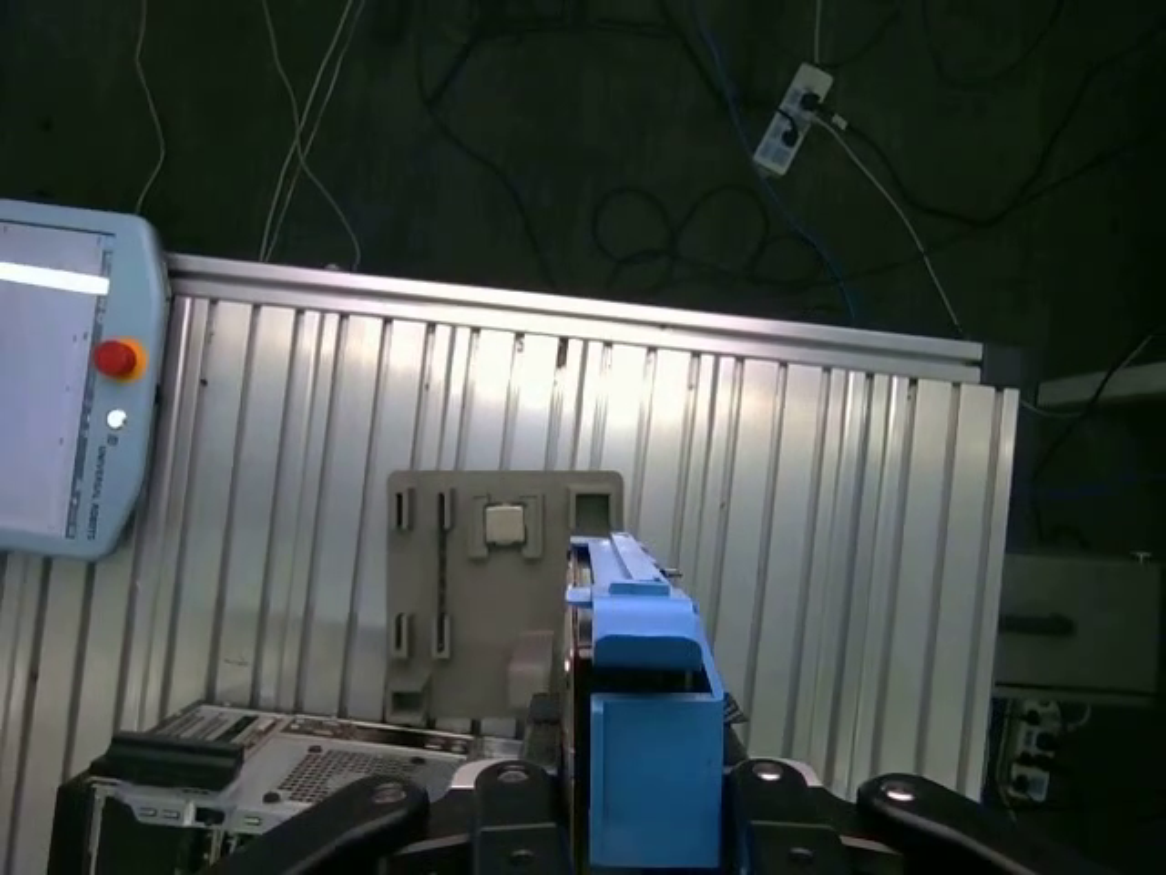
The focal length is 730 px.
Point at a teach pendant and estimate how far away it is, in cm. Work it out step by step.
Pixel: (73, 403)
Edges: (84, 210), (84, 558)
Apparent size = 558 − 210 = 348 px
Physical size ≈ 29.6 cm
Distance from the camera = focal length × physical size / apparent size = 730 × 29.6 / 348 = 62.1 cm
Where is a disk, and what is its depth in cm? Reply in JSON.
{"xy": [645, 730], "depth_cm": 11.3}
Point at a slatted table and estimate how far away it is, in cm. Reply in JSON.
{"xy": [857, 545], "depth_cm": 64.8}
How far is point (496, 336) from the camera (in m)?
0.652
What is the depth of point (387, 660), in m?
0.627
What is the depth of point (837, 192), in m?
1.492
